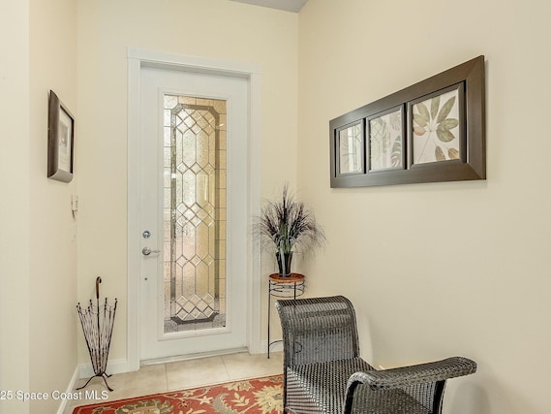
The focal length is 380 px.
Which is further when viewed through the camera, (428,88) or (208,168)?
(208,168)

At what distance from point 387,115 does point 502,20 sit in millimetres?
706

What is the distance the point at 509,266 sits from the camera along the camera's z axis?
4.31ft

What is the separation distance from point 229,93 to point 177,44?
524mm

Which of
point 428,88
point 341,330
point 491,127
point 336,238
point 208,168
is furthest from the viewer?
point 208,168

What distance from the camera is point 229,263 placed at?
10.3 ft

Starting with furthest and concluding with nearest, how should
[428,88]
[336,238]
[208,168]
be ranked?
[208,168], [336,238], [428,88]

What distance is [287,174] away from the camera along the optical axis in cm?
322

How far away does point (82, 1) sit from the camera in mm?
2717

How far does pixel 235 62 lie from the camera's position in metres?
3.07

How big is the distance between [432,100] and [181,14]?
7.06 ft

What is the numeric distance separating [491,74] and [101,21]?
260 cm

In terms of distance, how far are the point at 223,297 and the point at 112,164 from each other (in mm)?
1343

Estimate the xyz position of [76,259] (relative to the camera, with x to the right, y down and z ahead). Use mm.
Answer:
(-1381, 362, 2675)

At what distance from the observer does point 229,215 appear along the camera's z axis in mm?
3139

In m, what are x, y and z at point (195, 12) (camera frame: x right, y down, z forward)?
(-0.62, -1.51, 2.97)

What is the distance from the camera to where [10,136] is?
1663mm

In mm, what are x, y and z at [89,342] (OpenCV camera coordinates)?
(-1285, 938, 2668)

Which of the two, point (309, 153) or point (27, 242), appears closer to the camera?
point (27, 242)

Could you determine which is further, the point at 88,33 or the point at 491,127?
the point at 88,33

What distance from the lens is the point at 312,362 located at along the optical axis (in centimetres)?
202

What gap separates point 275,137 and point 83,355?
217 centimetres

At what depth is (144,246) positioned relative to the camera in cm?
292
